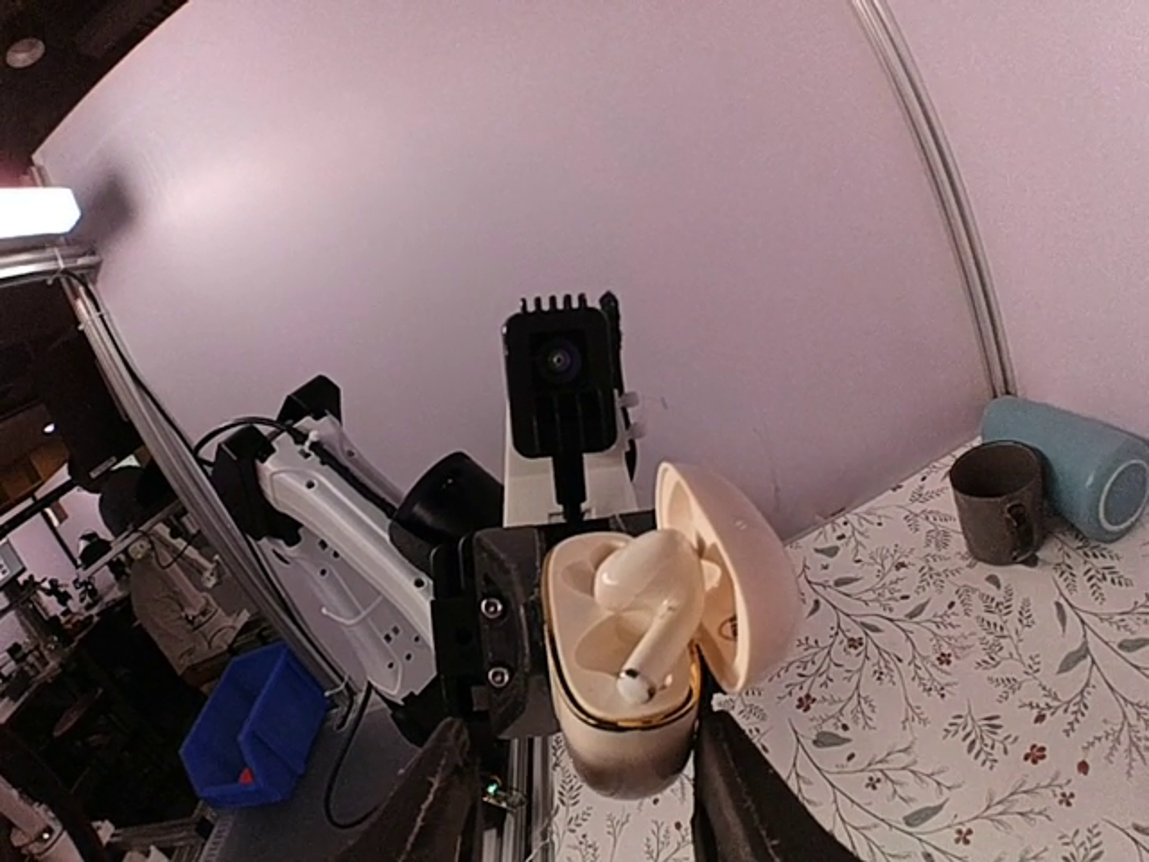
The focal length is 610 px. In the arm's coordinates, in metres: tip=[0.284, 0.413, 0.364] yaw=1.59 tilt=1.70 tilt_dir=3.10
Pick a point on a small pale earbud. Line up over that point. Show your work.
Small pale earbud: pixel (649, 582)
Where the gripper would land: (584, 741)
Error right in the picture ≈ 0.020 m
Error up in the picture ≈ 0.011 m
Picture right, in the arm's axes = (cos(yaw), sin(yaw)) = (cos(1.59), sin(1.59)) = (-0.019, 1.000)
Picture up, in the arm's axes = (-sin(yaw), cos(yaw)) = (-1.000, -0.019)
Move = error right * picture right + error up * picture up = 0.020 * (-0.019, 1.000) + 0.011 * (-1.000, -0.019) = (-0.011, 0.020) m
New position = tip + move = (0.284, 0.413) + (-0.011, 0.020) = (0.273, 0.433) m
Distance to move = sqrt((-0.011)^2 + 0.020^2) = 0.023 m
Lined up before the move (within 0.02 m)? 0.023 >= 0.02, so no
